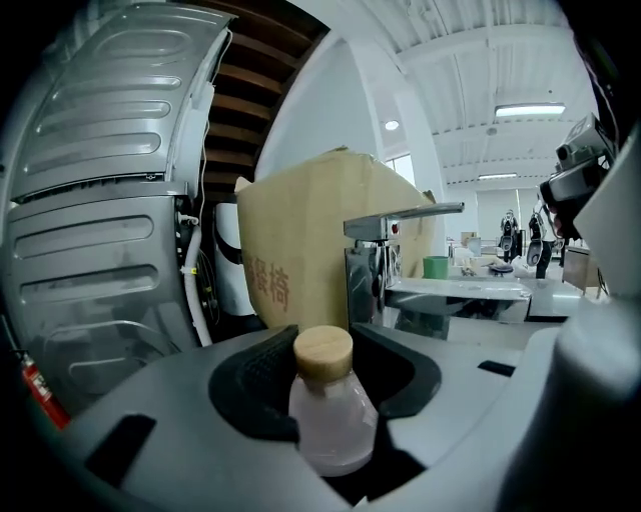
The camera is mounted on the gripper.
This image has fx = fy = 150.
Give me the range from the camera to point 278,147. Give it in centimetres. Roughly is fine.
Its depth is about 136 cm.
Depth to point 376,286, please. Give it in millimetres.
It's 128 mm away.
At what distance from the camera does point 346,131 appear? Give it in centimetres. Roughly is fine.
79 cm or so.
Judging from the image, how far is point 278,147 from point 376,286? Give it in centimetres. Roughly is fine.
That's roughly 176 cm.
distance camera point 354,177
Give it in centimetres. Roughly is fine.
Roughly 19 cm.
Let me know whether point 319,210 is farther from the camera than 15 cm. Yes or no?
Yes.
